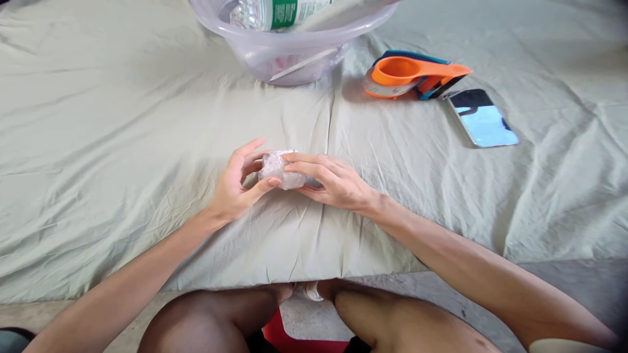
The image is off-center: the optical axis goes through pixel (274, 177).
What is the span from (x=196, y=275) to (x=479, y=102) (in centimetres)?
65.0

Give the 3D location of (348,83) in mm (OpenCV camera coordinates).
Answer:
(159, -269, 333)

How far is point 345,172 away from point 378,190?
13.3 cm

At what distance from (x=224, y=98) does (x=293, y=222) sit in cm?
36.8

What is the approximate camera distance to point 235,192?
195mm

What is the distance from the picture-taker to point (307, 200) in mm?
263

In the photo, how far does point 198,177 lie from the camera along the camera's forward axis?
28.5 centimetres

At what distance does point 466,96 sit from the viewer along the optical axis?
303 millimetres

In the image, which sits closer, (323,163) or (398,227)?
(323,163)

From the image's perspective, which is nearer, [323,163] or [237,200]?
[323,163]

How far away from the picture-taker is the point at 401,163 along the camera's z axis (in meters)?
0.281

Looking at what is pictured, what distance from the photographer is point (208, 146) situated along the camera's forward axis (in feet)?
0.988

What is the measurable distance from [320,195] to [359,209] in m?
0.060

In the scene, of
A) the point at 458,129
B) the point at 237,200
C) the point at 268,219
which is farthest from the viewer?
the point at 458,129

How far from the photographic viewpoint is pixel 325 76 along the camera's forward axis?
13.71 inches

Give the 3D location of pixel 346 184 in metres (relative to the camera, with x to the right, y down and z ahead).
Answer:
(0.083, 0.011, 0.177)

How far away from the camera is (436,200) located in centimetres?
26.3

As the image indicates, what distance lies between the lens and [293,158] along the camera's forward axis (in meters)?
0.188

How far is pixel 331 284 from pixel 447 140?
0.569m

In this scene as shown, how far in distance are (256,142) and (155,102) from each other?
0.311 m

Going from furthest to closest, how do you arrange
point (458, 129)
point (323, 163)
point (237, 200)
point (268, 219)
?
point (458, 129)
point (268, 219)
point (237, 200)
point (323, 163)

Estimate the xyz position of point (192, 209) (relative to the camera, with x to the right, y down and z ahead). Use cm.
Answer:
(-14.4, 7.4, 26.9)

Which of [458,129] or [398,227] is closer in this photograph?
[398,227]
